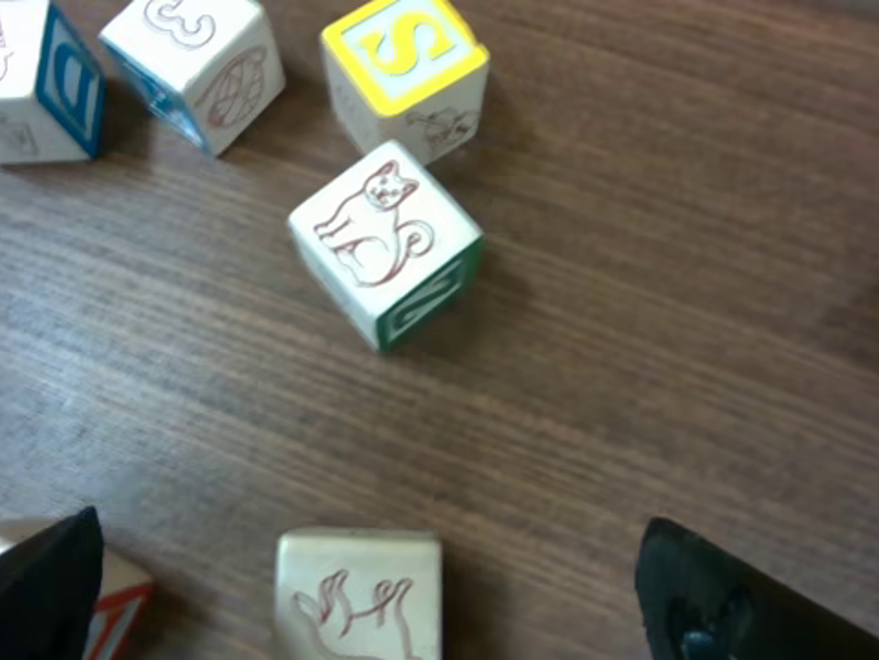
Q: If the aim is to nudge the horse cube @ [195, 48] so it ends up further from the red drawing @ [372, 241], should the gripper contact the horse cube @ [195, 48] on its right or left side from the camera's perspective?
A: Right
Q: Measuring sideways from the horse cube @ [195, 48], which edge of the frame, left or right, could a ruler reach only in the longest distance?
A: Right
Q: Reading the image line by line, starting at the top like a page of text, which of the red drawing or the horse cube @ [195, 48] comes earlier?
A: The horse cube
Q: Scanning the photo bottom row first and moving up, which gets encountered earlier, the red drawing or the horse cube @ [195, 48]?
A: The red drawing
